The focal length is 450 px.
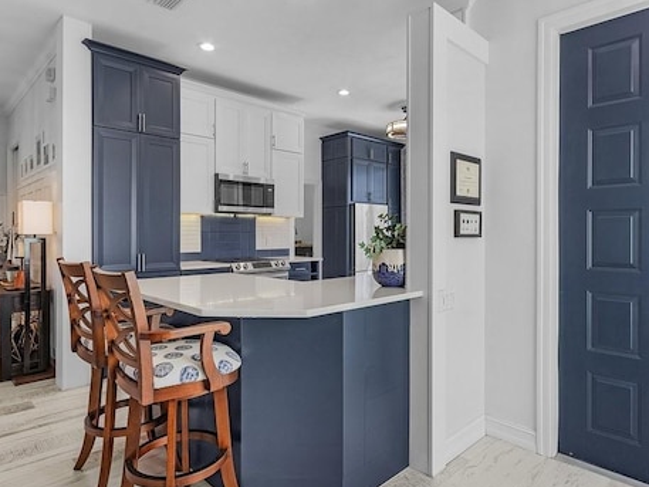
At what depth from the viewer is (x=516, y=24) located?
258cm

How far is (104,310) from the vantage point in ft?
6.30

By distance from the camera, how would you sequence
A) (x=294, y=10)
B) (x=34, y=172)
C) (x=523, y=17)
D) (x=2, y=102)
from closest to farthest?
(x=523, y=17), (x=294, y=10), (x=34, y=172), (x=2, y=102)

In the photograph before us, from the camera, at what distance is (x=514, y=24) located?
2.58 meters

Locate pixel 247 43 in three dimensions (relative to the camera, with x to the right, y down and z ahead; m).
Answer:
(-0.69, -1.82, 4.12)

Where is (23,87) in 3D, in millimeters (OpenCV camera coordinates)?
(-3350, -1745, 5157)

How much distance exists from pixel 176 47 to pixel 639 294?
162 inches

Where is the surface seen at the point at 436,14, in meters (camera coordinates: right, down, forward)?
(0.57, -1.15, 2.24)

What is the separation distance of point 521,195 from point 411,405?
1335mm

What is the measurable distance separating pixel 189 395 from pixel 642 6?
272cm

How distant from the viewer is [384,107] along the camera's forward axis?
6.00m

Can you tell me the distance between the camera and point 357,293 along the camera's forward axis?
2256 mm

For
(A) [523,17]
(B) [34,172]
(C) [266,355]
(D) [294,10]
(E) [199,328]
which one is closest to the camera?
(E) [199,328]

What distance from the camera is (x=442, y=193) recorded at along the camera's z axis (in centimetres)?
233

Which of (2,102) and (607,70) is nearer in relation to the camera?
(607,70)

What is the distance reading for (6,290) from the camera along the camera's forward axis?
160 inches

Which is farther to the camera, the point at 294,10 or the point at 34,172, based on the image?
the point at 34,172

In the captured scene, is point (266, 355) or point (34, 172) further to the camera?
point (34, 172)

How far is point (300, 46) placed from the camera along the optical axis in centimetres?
415

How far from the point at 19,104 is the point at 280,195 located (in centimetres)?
327

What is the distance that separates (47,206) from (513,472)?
392cm

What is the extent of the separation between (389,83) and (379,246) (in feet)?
10.4

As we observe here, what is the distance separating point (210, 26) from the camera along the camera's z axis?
3.78 metres
